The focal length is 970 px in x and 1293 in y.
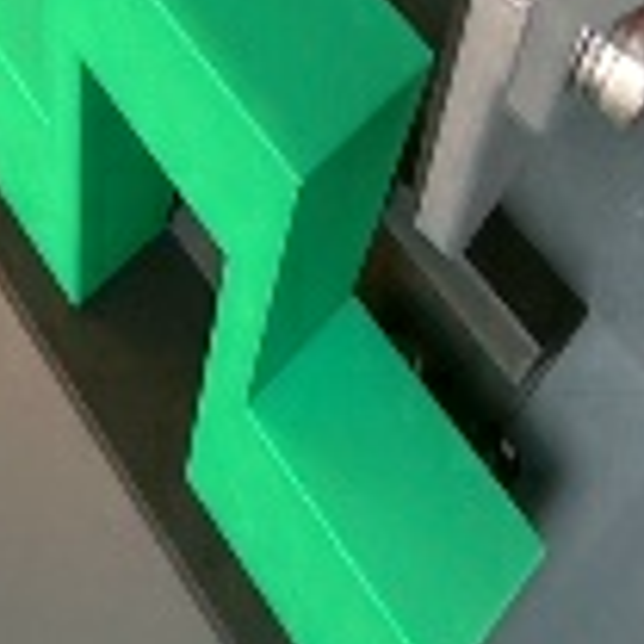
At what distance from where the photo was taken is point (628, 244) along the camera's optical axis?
20.9cm

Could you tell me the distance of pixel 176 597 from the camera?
0.26m

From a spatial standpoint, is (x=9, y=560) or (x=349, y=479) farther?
(x=9, y=560)

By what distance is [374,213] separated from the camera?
0.569 feet

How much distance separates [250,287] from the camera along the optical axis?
0.16 metres

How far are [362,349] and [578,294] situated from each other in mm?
52

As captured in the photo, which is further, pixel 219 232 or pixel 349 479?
pixel 349 479

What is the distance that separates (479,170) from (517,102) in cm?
1.1

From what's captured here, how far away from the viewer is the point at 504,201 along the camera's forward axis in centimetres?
21.8

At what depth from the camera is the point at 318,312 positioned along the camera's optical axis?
183 millimetres

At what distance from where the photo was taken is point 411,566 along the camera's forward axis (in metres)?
0.18

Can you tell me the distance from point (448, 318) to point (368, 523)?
5.3 centimetres

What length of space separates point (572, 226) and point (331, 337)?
0.06m

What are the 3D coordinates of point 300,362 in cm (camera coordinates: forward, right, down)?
(18.7, -0.5, 0.5)

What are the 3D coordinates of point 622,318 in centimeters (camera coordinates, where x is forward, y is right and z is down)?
(21.1, 6.1, -0.1)

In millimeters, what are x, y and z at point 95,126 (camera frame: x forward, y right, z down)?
(189, -45, -29)

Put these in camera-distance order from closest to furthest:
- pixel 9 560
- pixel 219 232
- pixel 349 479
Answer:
pixel 219 232 → pixel 349 479 → pixel 9 560

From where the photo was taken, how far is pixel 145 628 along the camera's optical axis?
0.874ft

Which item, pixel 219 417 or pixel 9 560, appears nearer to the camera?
pixel 219 417

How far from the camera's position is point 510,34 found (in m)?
0.11

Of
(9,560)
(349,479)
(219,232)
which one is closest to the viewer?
(219,232)

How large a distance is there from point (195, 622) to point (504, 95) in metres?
0.17
